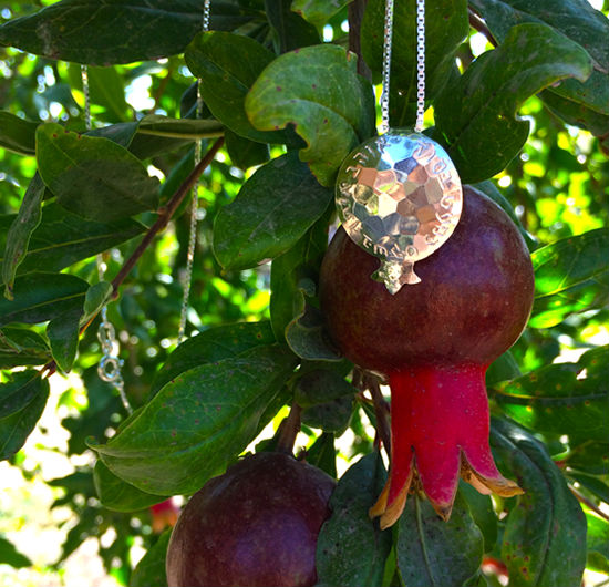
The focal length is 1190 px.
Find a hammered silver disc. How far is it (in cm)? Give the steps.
Position in the image: (399, 202)
Endpoints: (398, 290), (399, 130)
Span in pixels = √((399 - 398)² + (290 - 130)²) = 160 px
Physical span ≈ 2.6 cm
Depth = focal length · physical span / span in pixels = 1190 · 2.6 / 160 = 19.3 cm
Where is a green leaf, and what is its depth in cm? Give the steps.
Position in the image: (197, 423)
Endpoints: (120, 476), (290, 354)
Span in pixels = √((290 - 120)² + (476 - 354)²) = 209 px
Physical span ≈ 3.8 cm
Depth = focal length · physical span / span in pixels = 1190 · 3.8 / 209 = 21.6 cm
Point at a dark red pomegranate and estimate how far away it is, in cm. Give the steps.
Position in the image: (436, 349)
Endpoints: (433, 505), (466, 186)
Span in pixels = √((466 - 433)² + (505 - 186)²) = 321 px
Physical span ≈ 5.6 cm
Depth = focal length · physical span / span in pixels = 1190 · 5.6 / 321 = 20.8 cm
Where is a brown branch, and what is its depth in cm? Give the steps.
Position in the image: (151, 234)
Endpoints: (47, 376), (222, 136)
Span in pixels = √((222 - 47)² + (376 - 136)²) = 297 px
Physical span ≈ 6.7 cm
Depth = focal length · physical span / span in pixels = 1190 · 6.7 / 297 = 26.8 cm
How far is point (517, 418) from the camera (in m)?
0.268
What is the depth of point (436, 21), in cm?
20.9
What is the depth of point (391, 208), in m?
0.194
